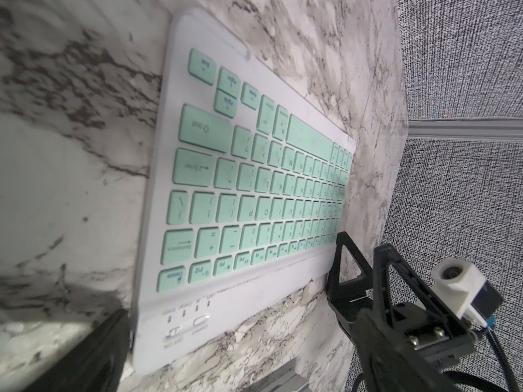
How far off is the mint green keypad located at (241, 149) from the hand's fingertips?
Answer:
~7.9 centimeters
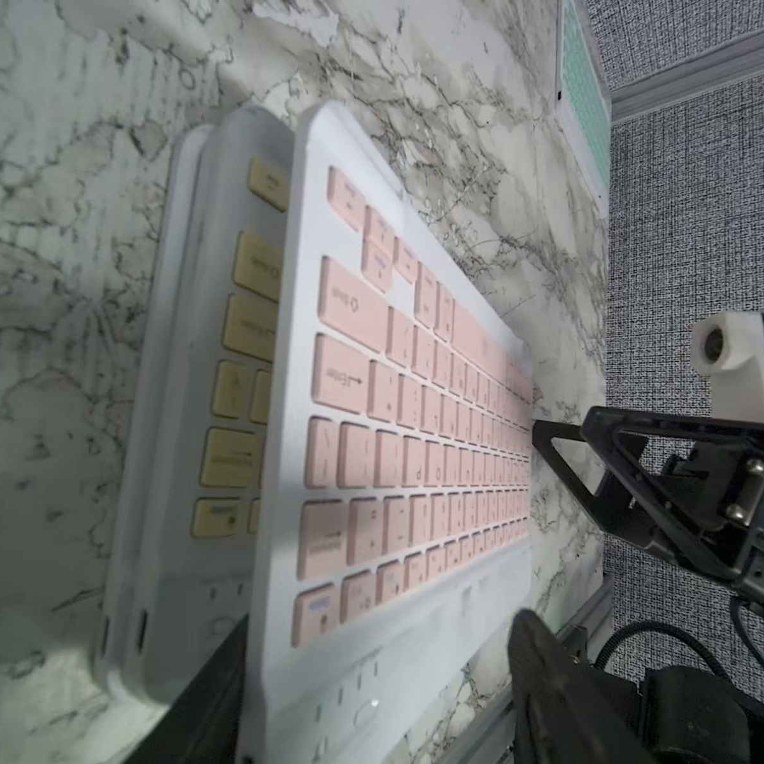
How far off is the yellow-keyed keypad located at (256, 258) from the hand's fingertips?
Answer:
~9.4 centimeters
